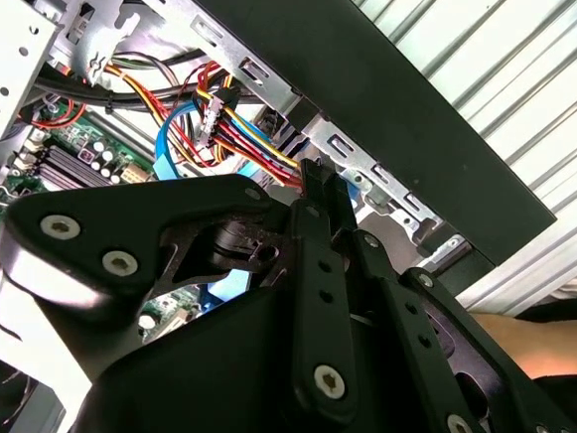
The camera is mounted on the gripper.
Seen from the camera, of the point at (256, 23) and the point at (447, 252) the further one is the point at (447, 252).
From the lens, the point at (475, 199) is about 7.0 inches away.
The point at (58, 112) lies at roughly 12.3 inches from the camera.
